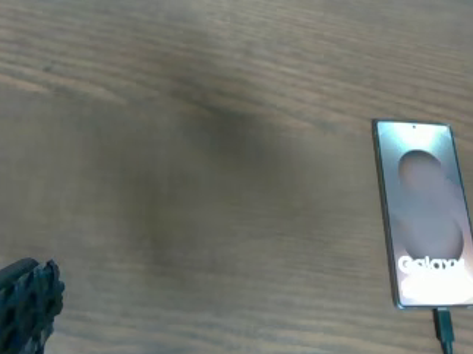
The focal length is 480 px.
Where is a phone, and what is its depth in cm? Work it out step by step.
Location: (428, 223)
Endpoints: (417, 124), (440, 306)
Size in the image = √((440 - 417)² + (306 - 124)²) = 183 px
Physical size ≈ 15.8 cm
Distance = focal length × physical size / size in the image = 480 × 15.8 / 183 = 41.4 cm
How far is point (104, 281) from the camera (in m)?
0.328
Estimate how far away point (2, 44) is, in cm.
38.8
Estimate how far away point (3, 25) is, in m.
0.396
